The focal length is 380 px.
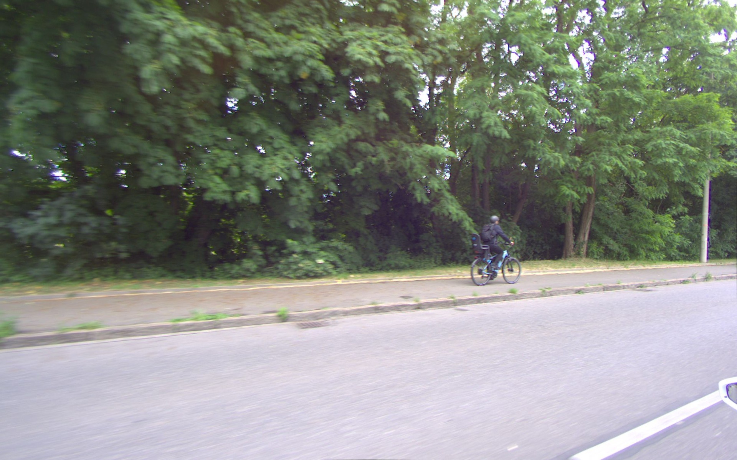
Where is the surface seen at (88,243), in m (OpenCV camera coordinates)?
(-7.25, 0.25, 9.69)

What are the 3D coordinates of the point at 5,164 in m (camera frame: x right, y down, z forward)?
(-6.98, -1.25, 7.20)

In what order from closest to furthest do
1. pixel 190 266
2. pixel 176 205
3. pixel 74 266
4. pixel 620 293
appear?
1. pixel 74 266
2. pixel 620 293
3. pixel 190 266
4. pixel 176 205

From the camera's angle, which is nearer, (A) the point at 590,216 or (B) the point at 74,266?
(B) the point at 74,266

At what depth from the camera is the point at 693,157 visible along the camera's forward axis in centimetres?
1587

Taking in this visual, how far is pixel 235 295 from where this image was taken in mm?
7438

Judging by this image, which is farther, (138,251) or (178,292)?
(138,251)

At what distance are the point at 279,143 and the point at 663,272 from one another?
14726 mm

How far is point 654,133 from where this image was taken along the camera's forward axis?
14.0 meters

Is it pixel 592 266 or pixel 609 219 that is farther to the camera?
pixel 609 219

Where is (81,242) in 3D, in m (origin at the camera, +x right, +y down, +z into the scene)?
(-6.78, 0.21, 8.84)

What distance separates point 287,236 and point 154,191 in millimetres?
3688

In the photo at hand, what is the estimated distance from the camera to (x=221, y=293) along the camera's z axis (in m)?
7.41

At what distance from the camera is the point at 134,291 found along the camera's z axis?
7.26 metres

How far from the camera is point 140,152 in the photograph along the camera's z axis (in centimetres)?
907

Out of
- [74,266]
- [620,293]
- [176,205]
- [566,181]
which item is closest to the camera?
[74,266]

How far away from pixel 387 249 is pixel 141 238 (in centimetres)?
831

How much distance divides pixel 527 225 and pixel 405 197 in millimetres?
9864

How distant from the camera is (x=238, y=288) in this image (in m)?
8.09

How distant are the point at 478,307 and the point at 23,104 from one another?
869 centimetres

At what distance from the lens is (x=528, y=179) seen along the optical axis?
15167 millimetres

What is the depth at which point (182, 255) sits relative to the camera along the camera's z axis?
36.9 feet

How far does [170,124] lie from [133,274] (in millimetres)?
3741
